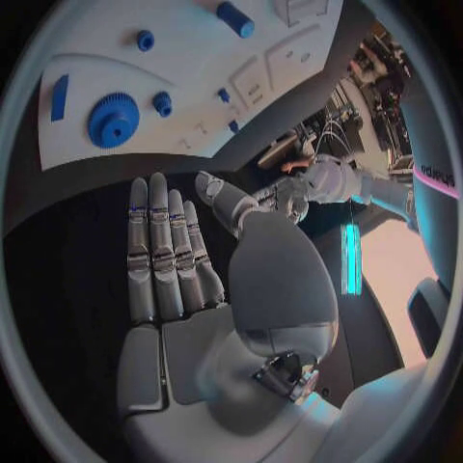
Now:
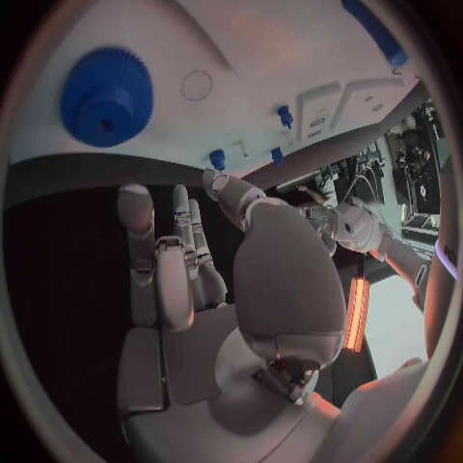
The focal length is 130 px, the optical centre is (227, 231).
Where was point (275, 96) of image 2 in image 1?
[212, 86]
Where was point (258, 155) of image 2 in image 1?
[216, 130]
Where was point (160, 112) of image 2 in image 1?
[141, 120]
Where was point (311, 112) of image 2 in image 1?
[243, 84]
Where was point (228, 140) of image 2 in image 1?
[190, 126]
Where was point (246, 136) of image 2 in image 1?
[202, 119]
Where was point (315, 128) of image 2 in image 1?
[255, 95]
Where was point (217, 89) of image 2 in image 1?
[171, 96]
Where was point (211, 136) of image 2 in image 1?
[176, 126]
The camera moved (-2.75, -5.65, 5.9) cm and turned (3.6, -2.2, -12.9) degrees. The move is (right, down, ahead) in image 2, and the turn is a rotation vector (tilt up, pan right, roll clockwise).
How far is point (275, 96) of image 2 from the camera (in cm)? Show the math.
In image 1: (212, 86)
Lens distortion: too large to triangulate
Depth by eye ≈ 9.6 cm
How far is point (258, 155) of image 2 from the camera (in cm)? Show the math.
In image 1: (216, 130)
Lens distortion: too large to triangulate
Depth by eye ≈ 23.0 cm
